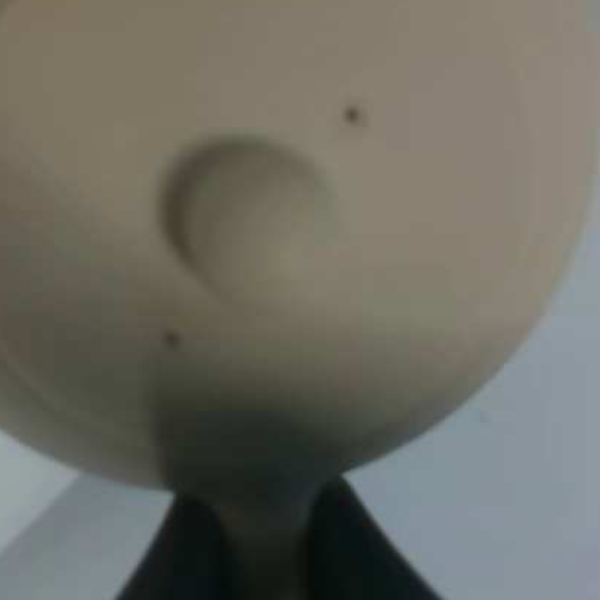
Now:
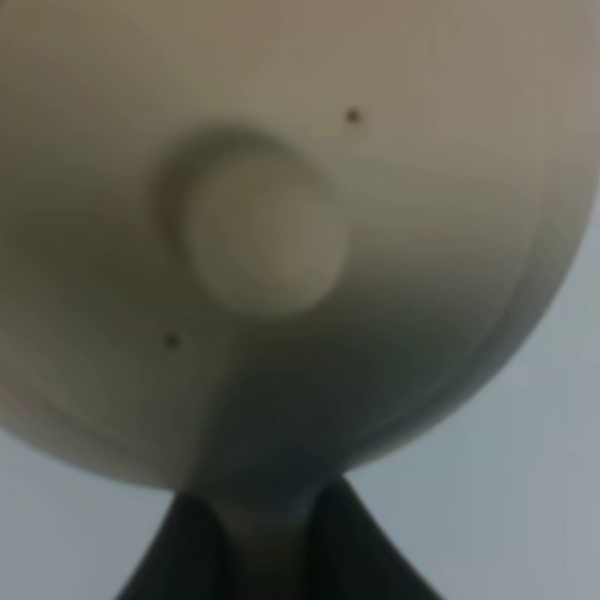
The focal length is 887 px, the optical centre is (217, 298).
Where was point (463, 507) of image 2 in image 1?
out of view
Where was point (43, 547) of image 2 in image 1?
hidden
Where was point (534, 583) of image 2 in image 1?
out of view
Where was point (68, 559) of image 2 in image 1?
hidden
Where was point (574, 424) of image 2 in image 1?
out of view
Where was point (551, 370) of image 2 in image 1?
out of view
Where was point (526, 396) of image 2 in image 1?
out of view
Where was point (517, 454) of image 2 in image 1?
out of view
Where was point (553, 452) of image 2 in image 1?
out of view
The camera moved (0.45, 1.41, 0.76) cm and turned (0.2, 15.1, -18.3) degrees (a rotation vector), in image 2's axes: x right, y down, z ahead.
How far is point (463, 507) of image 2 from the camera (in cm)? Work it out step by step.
Same point in image 1: out of view, so can't triangulate
Depth by eye ~ 38.7 cm
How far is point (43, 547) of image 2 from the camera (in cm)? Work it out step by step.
Same point in image 1: hidden, so can't triangulate
Depth by eye ~ 40.7 cm
